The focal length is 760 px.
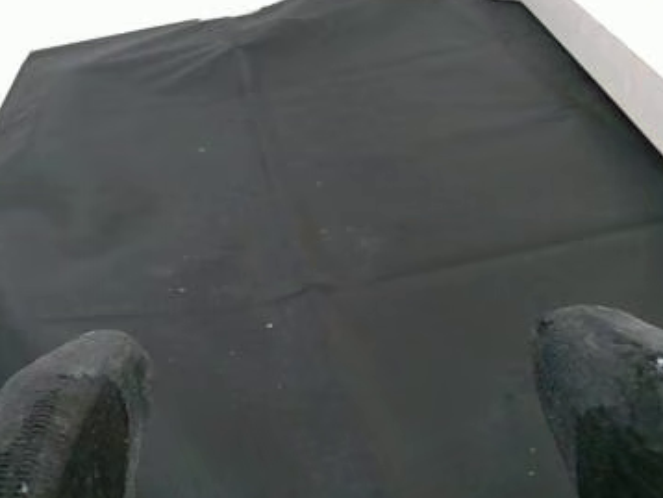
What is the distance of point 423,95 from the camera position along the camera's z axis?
45.8cm

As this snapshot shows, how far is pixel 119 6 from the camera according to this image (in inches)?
26.36

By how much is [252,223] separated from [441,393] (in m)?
0.15

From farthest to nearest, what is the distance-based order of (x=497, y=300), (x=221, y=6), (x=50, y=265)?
(x=221, y=6) → (x=50, y=265) → (x=497, y=300)

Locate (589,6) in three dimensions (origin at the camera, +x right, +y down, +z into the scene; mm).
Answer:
(143, -135, 430)

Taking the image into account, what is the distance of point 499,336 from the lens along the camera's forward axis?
0.28m

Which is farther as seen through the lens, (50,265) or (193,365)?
(50,265)

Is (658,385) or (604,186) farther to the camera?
(604,186)

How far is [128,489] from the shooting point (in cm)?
9.2

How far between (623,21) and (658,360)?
37.7 cm

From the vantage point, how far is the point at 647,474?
0.241ft

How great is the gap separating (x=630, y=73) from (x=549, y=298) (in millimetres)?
148

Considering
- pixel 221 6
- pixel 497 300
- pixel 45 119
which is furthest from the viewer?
pixel 221 6

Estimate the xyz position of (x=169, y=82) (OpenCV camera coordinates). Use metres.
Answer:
(-0.115, -0.118, 0.532)

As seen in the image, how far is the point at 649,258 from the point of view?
30.4cm

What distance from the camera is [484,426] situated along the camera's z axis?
0.25 meters

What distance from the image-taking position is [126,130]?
486mm

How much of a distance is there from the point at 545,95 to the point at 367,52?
14.7 cm

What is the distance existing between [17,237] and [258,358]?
174mm

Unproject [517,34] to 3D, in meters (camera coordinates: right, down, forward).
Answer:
(0.123, -0.142, 0.511)

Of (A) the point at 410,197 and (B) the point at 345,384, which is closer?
(B) the point at 345,384

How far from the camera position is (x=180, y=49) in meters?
0.57

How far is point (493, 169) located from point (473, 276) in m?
0.09
